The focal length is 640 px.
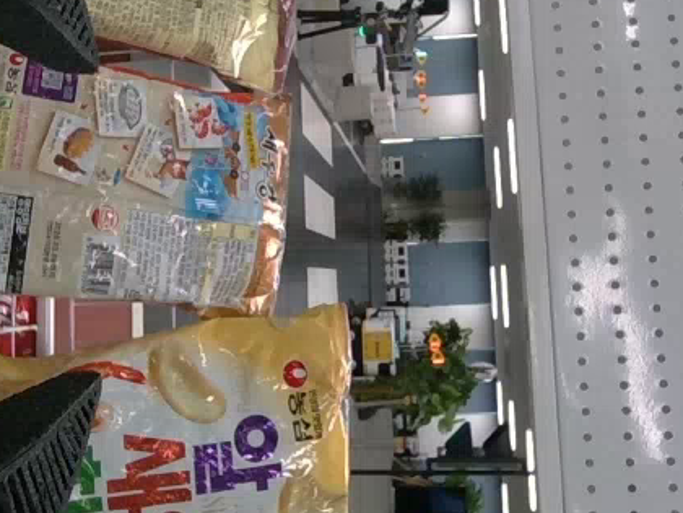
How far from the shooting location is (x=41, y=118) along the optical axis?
389 mm

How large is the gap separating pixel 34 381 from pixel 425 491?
7.72 m

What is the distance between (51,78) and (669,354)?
0.42 metres

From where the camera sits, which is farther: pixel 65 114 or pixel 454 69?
pixel 454 69

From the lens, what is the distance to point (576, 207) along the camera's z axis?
0.41m

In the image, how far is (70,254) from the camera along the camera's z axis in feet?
1.31

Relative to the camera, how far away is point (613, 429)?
0.41 m

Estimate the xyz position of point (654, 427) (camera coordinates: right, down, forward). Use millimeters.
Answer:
(197, 108, 406)

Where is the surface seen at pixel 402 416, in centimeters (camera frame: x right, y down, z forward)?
(67.9, 177.0, 723.5)

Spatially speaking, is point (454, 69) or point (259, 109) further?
point (454, 69)

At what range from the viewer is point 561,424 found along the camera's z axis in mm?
414

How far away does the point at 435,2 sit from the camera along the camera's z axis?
2279mm

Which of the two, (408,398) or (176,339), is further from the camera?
(408,398)

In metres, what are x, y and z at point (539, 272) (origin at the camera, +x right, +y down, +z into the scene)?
(0.128, 0.010, 0.414)

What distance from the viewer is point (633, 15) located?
0.41m

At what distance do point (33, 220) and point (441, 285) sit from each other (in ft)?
24.03

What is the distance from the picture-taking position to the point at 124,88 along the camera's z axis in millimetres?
407

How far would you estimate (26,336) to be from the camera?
45.3 cm

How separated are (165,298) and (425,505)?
306.95 inches

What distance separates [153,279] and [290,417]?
4.96 inches

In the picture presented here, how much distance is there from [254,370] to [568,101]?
10.63 inches
